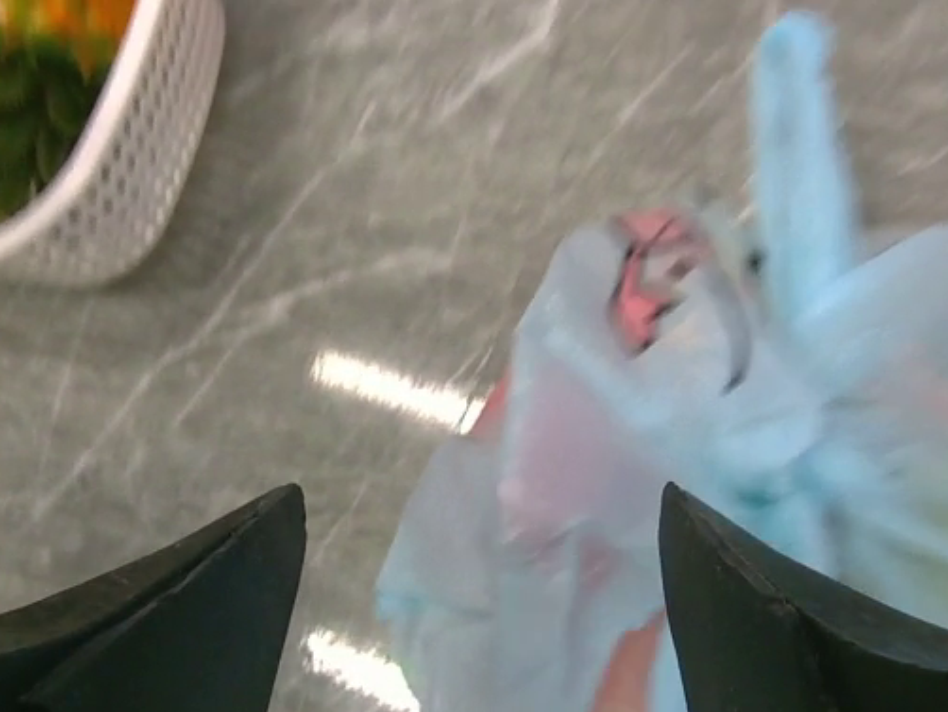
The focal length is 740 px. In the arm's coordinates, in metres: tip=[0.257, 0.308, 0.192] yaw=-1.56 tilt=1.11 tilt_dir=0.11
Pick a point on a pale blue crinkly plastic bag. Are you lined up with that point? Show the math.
Pale blue crinkly plastic bag: pixel (886, 414)
Spot straight below the gripper: (583, 551)
Error right in the image ≈ 0.097 m
Error up in the image ≈ 0.031 m
Image right, in the arm's axes = (cos(yaw), sin(yaw)) = (cos(-1.56), sin(-1.56)) = (0.011, -1.000)
Image up, in the arm's axes = (-sin(yaw), cos(yaw)) = (1.000, 0.011)
Move = error right × image right + error up × image up = 0.097 × (0.011, -1.000) + 0.031 × (1.000, 0.011) = (0.032, -0.097) m
Goal = tip + move = (0.257, 0.308) + (0.032, -0.097) = (0.289, 0.211) m
Length of the move = √(0.032² + (-0.097)²) = 0.102 m
Lined up (within 0.02 m)? 0.102 ≥ 0.02, so no
